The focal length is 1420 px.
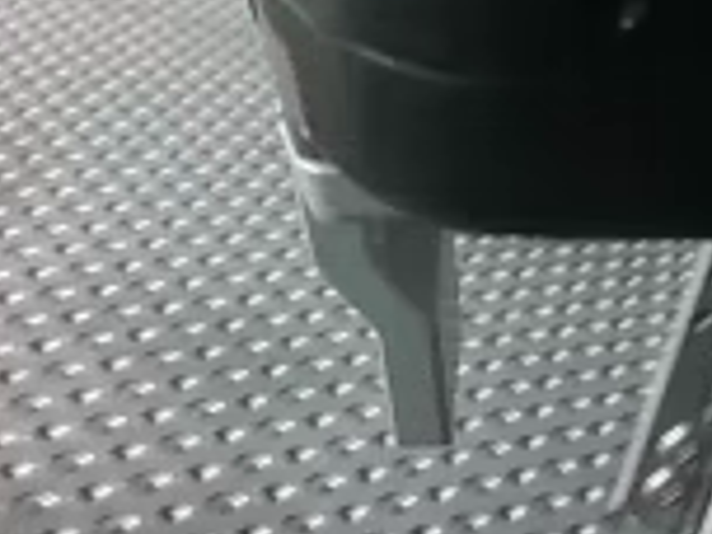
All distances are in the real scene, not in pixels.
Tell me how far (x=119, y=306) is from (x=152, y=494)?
99 mm

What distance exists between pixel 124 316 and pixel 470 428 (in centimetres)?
11.0

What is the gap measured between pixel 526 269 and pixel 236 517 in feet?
0.678

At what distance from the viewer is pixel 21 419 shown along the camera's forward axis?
386 mm

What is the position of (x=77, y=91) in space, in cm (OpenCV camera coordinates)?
(-11.1, -7.0, 61.0)

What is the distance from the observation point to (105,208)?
1.680 feet

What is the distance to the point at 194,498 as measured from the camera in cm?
36.6

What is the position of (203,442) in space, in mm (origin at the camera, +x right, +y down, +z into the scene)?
(-40, 47, 388)

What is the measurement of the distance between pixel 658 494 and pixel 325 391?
0.786 ft

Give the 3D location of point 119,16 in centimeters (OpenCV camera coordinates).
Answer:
(-11.0, -11.8, 71.2)

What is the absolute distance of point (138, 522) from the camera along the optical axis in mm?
353

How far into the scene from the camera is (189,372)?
42.2 centimetres

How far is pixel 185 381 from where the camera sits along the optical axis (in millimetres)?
419

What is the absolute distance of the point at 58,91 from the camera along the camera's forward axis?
606 millimetres

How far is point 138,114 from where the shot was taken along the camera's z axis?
59.8cm

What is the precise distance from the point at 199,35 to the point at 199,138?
0.136m

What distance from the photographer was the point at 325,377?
432 millimetres
